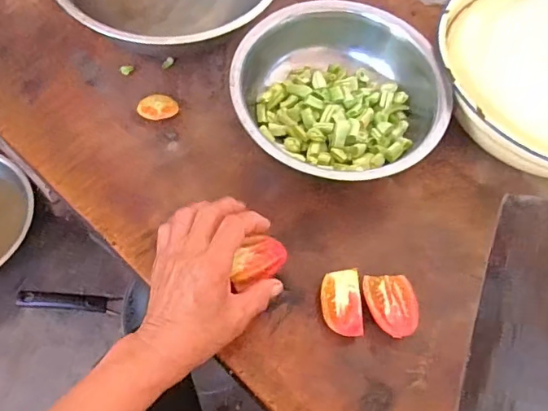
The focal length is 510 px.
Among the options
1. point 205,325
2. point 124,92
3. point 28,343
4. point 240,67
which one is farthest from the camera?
point 28,343

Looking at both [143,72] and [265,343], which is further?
[143,72]

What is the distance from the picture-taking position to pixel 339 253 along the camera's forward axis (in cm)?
47.1

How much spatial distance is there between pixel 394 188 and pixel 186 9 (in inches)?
11.61

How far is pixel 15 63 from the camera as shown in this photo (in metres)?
0.522

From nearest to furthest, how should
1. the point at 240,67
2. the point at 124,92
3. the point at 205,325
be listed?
1. the point at 205,325
2. the point at 240,67
3. the point at 124,92

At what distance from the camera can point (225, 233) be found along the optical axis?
0.386 meters

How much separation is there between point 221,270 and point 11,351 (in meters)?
0.769

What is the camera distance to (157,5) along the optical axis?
54.4cm

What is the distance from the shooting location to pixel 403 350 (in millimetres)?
433

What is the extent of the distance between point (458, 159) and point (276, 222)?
0.205 meters

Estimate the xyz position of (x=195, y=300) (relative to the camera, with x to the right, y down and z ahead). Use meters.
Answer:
(-0.056, 0.069, 0.362)

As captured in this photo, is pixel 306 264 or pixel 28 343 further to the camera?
pixel 28 343

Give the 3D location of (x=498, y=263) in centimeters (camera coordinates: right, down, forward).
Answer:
(14.6, 3.8, 33.5)

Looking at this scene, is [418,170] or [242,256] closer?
[242,256]

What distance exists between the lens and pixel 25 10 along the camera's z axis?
54.8 cm

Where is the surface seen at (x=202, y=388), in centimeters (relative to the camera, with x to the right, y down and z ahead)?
(-13.8, 35.1, 96.3)

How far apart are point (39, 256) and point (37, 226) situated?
0.062 meters

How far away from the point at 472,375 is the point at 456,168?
9.65 inches

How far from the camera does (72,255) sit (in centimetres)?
101.9

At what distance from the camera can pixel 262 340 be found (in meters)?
0.420

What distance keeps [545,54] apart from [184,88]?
0.361 metres

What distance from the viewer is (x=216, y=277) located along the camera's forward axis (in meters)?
0.372
